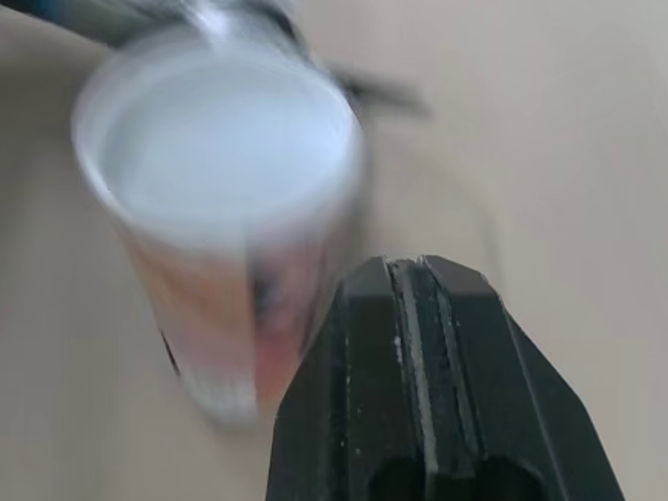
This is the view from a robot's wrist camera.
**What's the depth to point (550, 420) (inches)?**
2.5

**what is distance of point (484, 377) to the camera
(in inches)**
2.5

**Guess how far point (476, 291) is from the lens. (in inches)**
3.0

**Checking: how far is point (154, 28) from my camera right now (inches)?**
11.3

